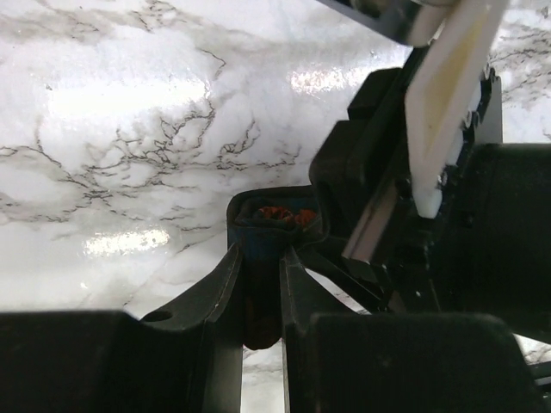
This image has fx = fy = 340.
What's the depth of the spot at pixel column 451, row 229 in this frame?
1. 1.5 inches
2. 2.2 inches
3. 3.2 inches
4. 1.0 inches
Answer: 3
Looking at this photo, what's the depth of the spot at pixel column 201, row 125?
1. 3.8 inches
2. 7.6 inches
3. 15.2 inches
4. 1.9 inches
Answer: 2
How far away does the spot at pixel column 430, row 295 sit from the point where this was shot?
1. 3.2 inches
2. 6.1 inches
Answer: 1
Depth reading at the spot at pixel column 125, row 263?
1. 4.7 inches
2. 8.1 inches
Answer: 2
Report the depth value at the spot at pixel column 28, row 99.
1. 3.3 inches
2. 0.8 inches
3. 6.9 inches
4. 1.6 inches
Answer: 3
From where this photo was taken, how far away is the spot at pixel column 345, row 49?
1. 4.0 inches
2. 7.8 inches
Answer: 2
